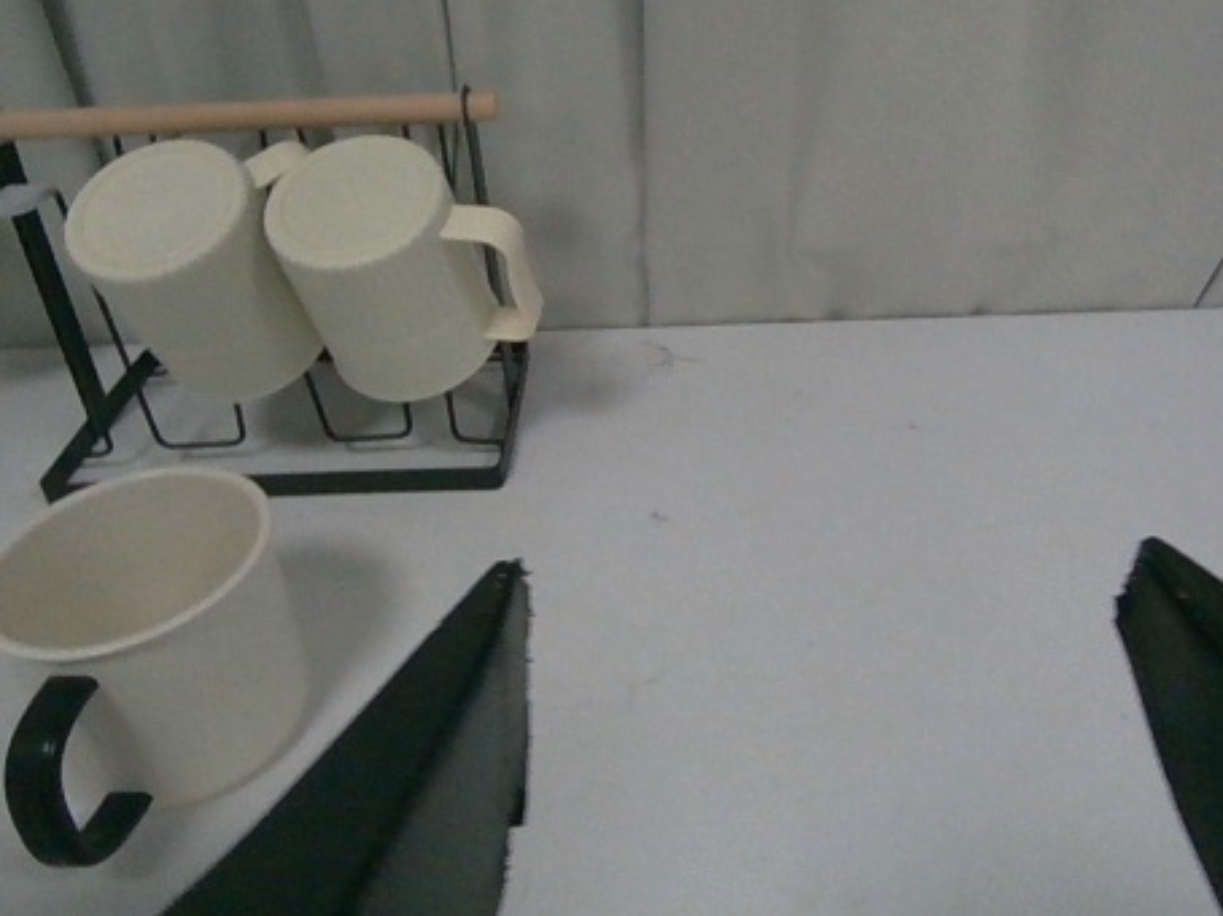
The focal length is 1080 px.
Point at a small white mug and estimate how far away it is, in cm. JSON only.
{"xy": [165, 224], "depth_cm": 42.4}
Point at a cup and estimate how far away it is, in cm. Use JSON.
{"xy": [141, 588], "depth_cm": 39.8}
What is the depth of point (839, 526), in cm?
49.9
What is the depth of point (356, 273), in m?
0.421
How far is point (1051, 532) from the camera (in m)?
0.494
